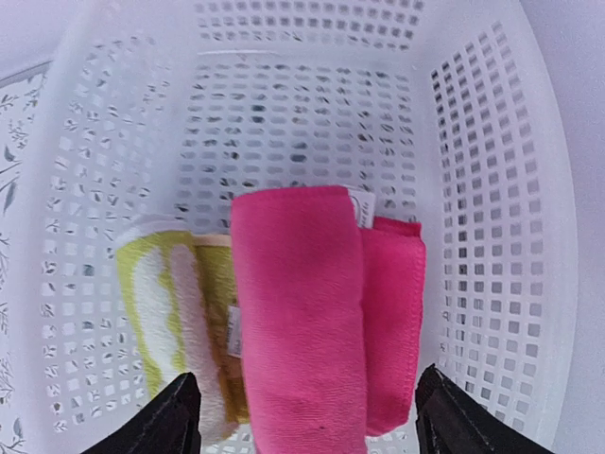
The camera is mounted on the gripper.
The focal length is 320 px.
Prompt: In the gripper's own coordinates, how far up or down is the white basket at [181, 106] from its approach axis, in centimetres? Format: JSON Count up as positive.
Response: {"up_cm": 7.4}

Prompt: Lateral shift needed to align the end effector with the white basket at [181, 106], in centimetres? Format: JSON Positive means right.
Response: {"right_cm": -9.2}

Prompt: how should the end effector move to reach the bright pink cloth towel at [295, 236], relative to itself
In centimetres, please. Format: JSON Positive means right and up and forward.
Response: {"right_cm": -0.5, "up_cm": 2.0, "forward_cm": 6.7}

